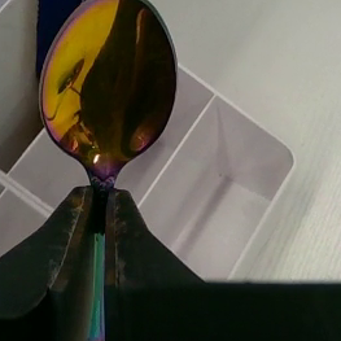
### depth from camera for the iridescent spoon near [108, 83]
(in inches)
4.9 inches

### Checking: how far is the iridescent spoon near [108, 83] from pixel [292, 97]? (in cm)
24.4 centimetres

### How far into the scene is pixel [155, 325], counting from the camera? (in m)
0.042 metres

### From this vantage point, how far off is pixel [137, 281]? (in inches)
3.2 inches

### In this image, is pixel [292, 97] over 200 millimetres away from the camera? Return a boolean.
true

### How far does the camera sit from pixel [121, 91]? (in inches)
4.9 inches

